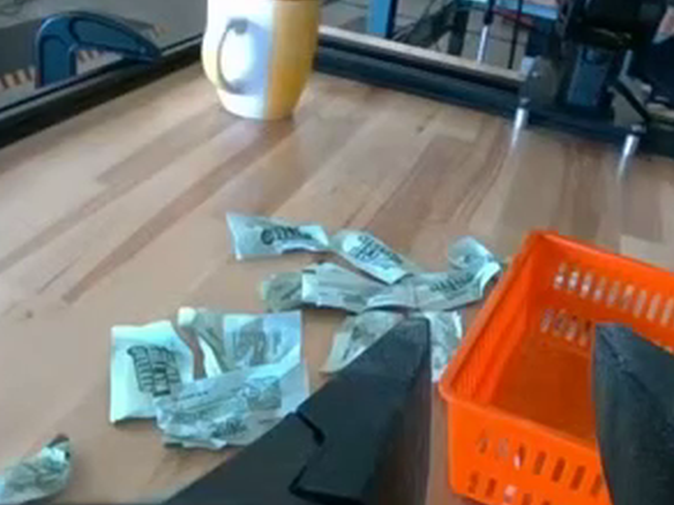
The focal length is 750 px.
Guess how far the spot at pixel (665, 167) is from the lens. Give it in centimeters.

Around 66.8 centimetres.

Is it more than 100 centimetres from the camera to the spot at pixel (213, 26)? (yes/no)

No.

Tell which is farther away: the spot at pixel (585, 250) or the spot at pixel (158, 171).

The spot at pixel (158, 171).

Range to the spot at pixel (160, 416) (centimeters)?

Around 31.4 centimetres.

